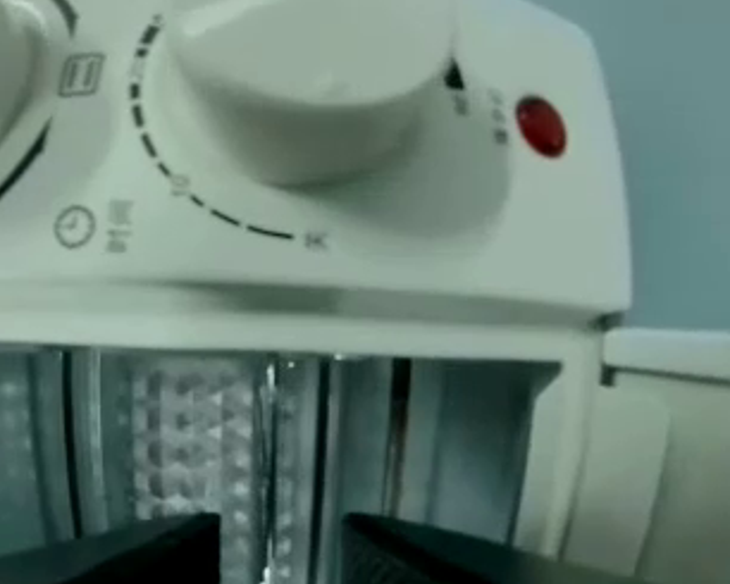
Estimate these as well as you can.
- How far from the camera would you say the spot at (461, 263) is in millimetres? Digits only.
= 58
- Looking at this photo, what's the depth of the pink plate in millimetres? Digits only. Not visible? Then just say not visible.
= not visible
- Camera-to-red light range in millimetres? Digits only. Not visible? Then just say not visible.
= 67
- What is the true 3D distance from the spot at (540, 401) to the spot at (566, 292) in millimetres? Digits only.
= 25
